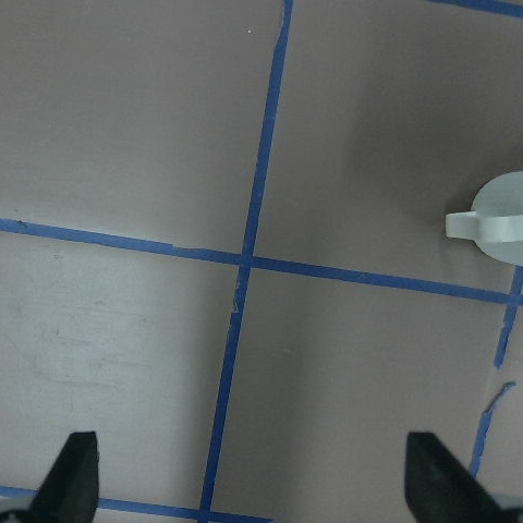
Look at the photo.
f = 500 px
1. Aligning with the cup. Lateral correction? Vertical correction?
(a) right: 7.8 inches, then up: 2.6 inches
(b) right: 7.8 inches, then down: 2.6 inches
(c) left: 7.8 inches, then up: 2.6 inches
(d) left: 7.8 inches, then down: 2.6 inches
a
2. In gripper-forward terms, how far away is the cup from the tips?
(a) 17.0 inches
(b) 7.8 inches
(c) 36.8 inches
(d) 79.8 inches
b
